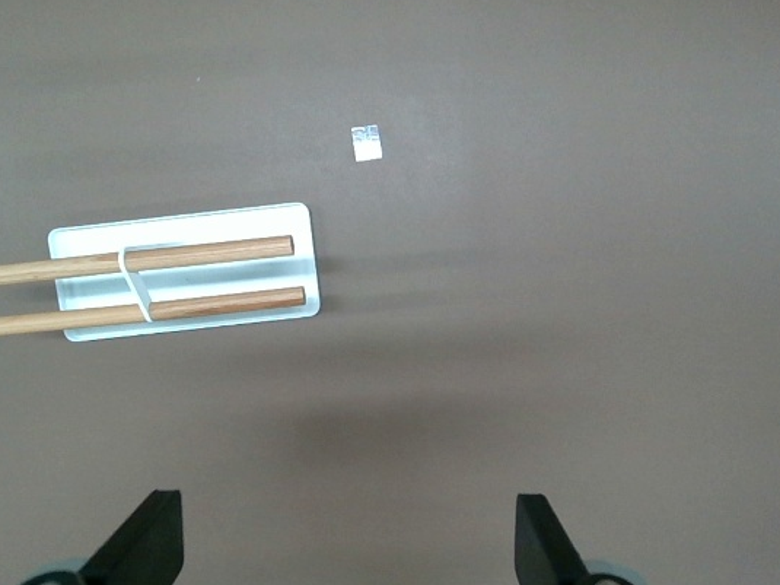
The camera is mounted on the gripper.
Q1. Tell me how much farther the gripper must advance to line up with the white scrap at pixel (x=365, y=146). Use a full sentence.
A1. Along the gripper's pointing direction, the white scrap at pixel (x=365, y=146) lies ahead of the fingertips by 37.2 centimetres.

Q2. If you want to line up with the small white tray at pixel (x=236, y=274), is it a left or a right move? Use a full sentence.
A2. To bring the tool in line with the small white tray at pixel (x=236, y=274), nudge it left.

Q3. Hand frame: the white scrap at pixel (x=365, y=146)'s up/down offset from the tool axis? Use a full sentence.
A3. Relative to where the jaws point in the wrist view, the white scrap at pixel (x=365, y=146) is 16.3 centimetres up.

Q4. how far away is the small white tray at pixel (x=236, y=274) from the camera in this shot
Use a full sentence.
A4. The small white tray at pixel (x=236, y=274) is at a depth of 52.8 centimetres.

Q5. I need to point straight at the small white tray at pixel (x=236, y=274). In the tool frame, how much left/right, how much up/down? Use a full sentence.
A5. The alignment correction needed for the small white tray at pixel (x=236, y=274) in the gripper's frame is 13.0 centimetres left and 4.5 centimetres up.

